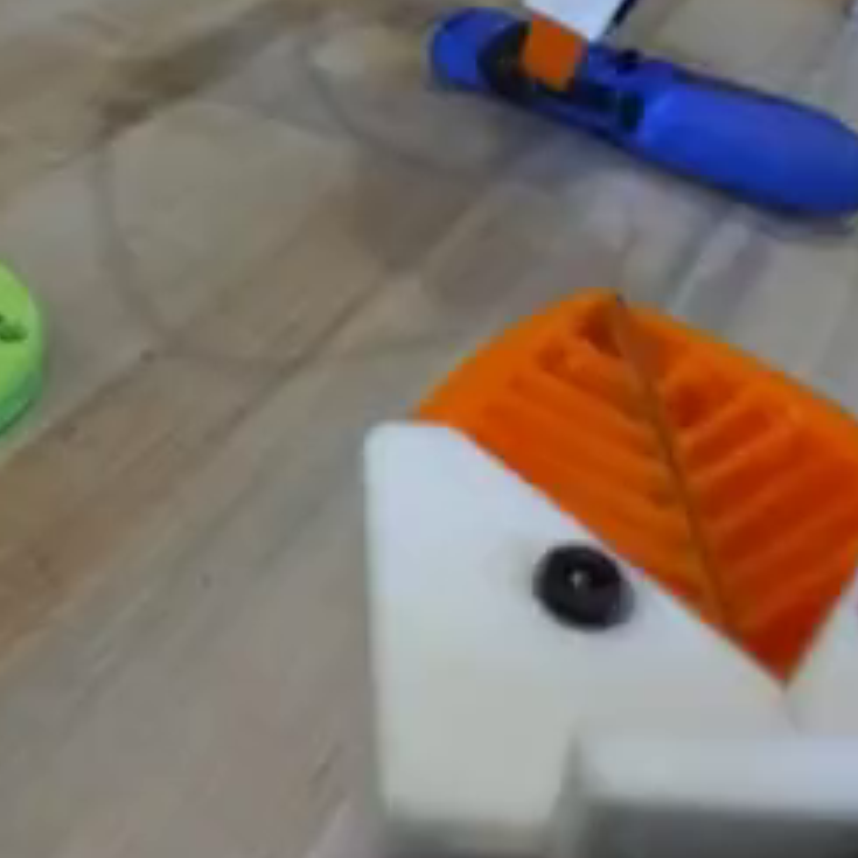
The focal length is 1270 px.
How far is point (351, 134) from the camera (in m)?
0.558
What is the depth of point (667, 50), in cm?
68.0
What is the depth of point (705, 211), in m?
0.550
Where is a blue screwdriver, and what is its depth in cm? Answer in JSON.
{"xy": [716, 131], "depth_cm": 54.9}
